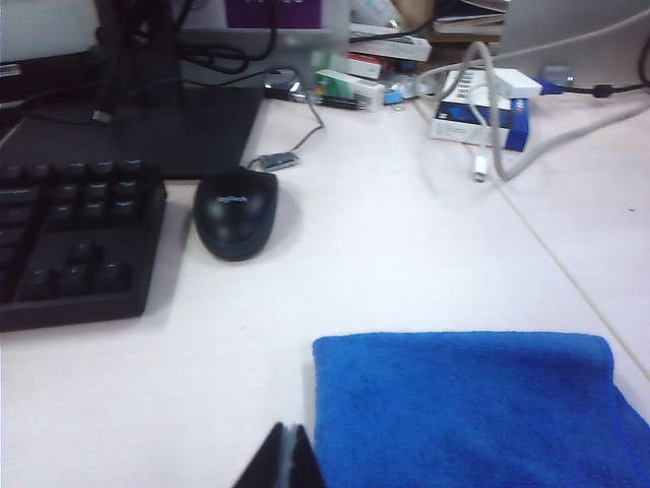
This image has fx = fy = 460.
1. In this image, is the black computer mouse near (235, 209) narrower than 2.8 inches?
yes
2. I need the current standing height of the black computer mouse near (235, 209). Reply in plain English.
I'd say 1.3 inches.
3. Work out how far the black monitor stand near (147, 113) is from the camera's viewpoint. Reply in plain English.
Roughly 20.0 inches.
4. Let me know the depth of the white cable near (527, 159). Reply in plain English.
That's 18.1 inches.
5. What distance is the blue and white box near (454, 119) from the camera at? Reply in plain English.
The depth is 19.2 inches.
